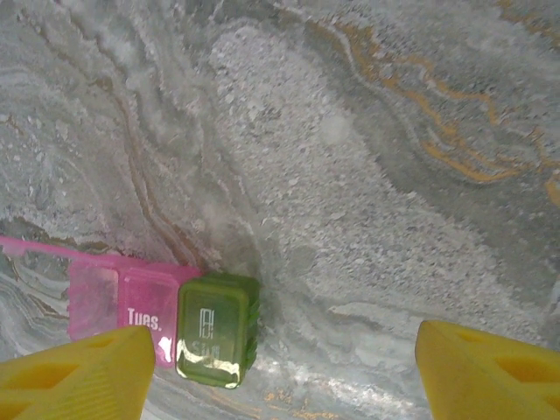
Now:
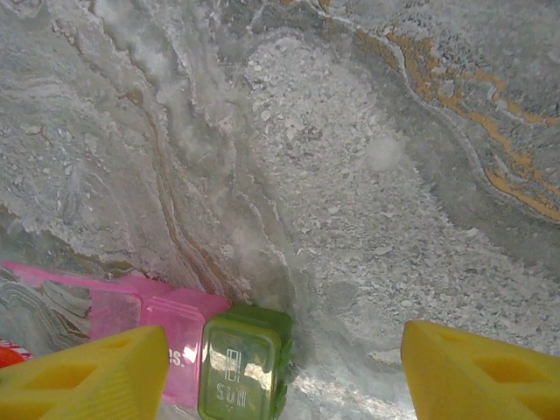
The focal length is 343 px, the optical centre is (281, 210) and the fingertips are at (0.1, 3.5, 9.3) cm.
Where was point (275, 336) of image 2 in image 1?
[244, 294]
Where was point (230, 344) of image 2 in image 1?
[203, 304]
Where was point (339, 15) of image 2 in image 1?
[292, 6]
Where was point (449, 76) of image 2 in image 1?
[387, 60]
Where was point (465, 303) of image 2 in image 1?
[408, 257]
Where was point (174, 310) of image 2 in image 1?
[150, 278]
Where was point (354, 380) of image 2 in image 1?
[317, 333]
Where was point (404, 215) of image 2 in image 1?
[355, 183]
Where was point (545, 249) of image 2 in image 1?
[470, 206]
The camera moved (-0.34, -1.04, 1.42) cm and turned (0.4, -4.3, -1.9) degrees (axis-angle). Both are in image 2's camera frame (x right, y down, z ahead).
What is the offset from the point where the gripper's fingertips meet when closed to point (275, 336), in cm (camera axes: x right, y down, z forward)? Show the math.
In image 1: (244, 294)
Lens distortion: small
Corrected for the turn = (244, 294) rotated by (-0.4, 4.3, 1.9) degrees = (267, 295)
Disparity in y = 295 − 336 = -41 px
Pixels from centre = 295 − 210 = 85 px
Depth = (focal length × move down − pixels from centre × move ahead) / disparity = (343 × (-1.04) − 85 × 1.42) / (-41) = (-356.72 − 120.7) / (-41) = -477.42 / (-41) = 11.6 cm
Right of the camera = (x − centre x) × depth / focal length = (275 − 281) × 11.6 / 343 = -0.2 cm
Down from the camera = (y − centre y) × depth / focal length = (336 − 210) × 11.6 / 343 = 4.3 cm
Offset = (right, down, depth) − fingertips = (-0.2, 4.3, 11.6) − (0.1, 3.5, 9.3) = (-0.3, 0.8, 2.3) cm
Between the fingers? no
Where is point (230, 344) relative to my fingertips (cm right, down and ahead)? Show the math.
In image 1: (203, 304)
Lens distortion: small
Corrected for the turn = (203, 304) rotated by (-0.4, 4.3, 1.9) degrees = (226, 303)
Disparity in y = 303 − 344 = -41 px
Pixels from centre = 303 − 210 = 93 px
Depth = (focal length × move down − pixels from centre × move ahead) / disparity = (343 × (-1.04) − 93 × 1.42) / (-41) = (-356.72 − 132.06) / (-41) = -488.78 / (-41) = 11.9 cm
Right of the camera = (x − centre x) × depth / focal length = (230 − 281) × 11.9 / 343 = -1.8 cm
Down from the camera = (y − centre y) × depth / focal length = (344 − 210) × 11.9 / 343 = 4.6 cm
Offset = (right, down, depth) − fingertips = (-1.8, 4.6, 11.9) − (0.1, 3.5, 9.3) = (-1.9, 1.1, 2.6) cm
Between the fingers? no
